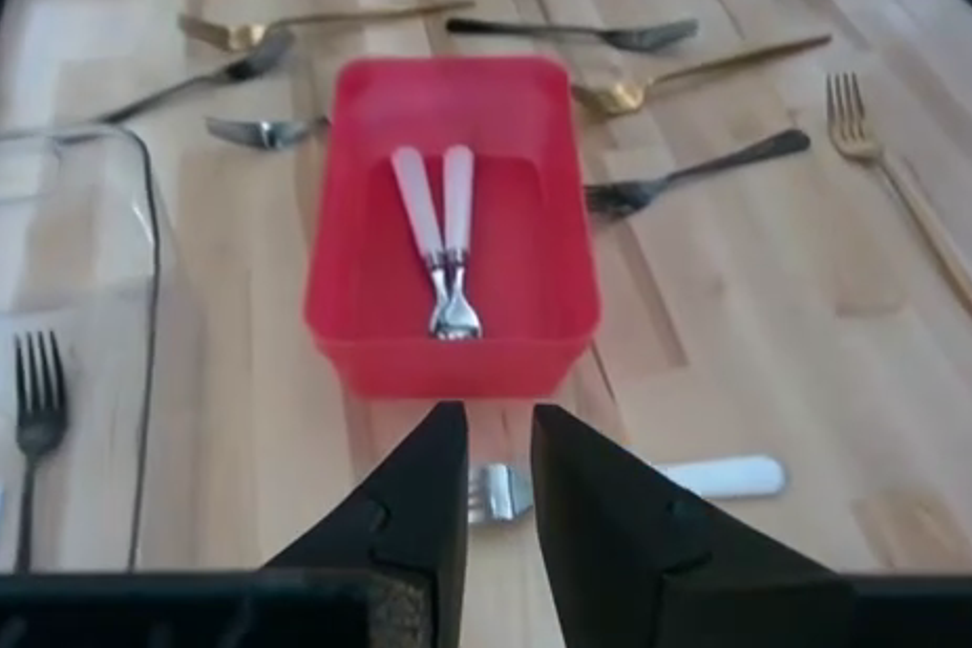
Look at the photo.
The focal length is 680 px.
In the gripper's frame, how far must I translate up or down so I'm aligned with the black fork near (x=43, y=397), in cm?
down by 9.9
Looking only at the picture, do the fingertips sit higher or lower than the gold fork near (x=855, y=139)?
lower
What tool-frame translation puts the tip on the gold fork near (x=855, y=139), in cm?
right by 25.3, then up by 1.3, then forward by 34.4
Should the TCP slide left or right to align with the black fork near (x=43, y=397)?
left
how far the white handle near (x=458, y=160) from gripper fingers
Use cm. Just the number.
32.2
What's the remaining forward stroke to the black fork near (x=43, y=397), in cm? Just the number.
20.3
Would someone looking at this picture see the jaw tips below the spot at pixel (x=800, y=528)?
no
